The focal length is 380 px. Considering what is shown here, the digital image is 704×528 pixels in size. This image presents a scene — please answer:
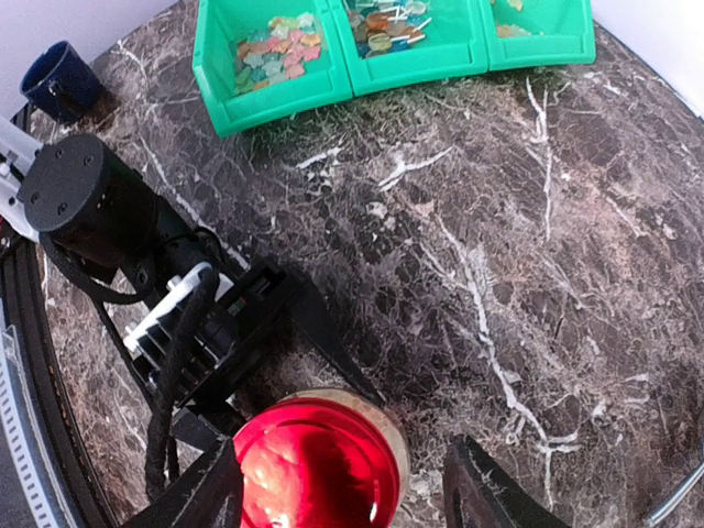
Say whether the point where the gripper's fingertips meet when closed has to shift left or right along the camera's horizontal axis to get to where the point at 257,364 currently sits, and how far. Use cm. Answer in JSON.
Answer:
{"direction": "left", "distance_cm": 5.4}

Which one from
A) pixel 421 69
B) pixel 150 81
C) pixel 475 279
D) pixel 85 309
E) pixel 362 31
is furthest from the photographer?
pixel 150 81

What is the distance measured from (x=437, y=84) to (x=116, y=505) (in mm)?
473

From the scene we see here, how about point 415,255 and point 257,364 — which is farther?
point 415,255

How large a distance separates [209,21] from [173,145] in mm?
130

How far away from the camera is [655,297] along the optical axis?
0.739 ft

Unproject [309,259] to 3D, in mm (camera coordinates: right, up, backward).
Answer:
(-24, 4, -279)

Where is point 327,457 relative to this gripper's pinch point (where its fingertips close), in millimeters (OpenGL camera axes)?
(-5, -12, -21)

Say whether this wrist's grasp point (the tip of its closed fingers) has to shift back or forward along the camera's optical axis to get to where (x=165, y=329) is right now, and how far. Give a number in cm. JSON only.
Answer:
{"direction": "forward", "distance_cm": 2.0}

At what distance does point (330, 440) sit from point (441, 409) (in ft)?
0.462

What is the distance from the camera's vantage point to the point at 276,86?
0.281m

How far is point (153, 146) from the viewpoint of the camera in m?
0.346

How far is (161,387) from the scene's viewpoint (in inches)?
3.78

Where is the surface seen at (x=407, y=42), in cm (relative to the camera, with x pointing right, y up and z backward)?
(6.4, 21.7, -32.1)

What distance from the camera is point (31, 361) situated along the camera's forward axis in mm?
293

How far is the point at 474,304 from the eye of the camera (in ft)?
0.821

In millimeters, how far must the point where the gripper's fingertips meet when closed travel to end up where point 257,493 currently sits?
44

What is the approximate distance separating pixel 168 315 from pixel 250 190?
0.674 ft

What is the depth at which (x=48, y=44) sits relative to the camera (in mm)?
408

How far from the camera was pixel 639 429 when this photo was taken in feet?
0.652

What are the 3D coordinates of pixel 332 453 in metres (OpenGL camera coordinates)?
(-0.003, -0.063, -0.115)

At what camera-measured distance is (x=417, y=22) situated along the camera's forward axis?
331 millimetres

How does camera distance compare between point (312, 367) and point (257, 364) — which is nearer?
point (257, 364)

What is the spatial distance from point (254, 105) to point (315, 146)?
0.063 m

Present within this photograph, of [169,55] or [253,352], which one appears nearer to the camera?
[253,352]

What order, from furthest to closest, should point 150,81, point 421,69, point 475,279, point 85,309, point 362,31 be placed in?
point 150,81
point 362,31
point 85,309
point 421,69
point 475,279

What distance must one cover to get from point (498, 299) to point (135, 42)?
1.864ft
